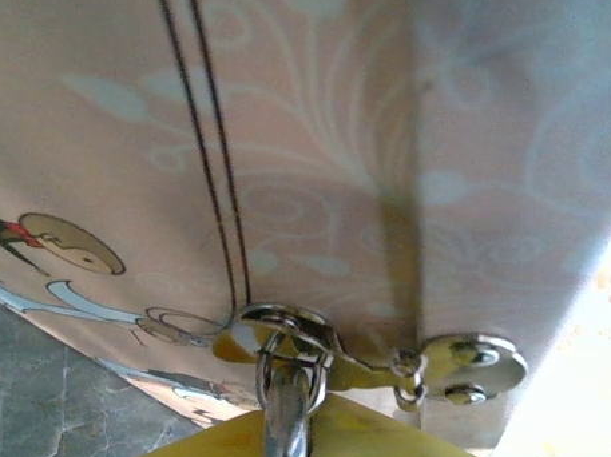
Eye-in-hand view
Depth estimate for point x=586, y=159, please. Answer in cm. 4.1 centimeters
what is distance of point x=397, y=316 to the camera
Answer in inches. 2.5 inches
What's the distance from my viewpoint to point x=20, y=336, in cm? 9.5 centimeters
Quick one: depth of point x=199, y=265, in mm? 61 millimeters
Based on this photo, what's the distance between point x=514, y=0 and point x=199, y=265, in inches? 1.7 inches
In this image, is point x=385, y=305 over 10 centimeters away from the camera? no
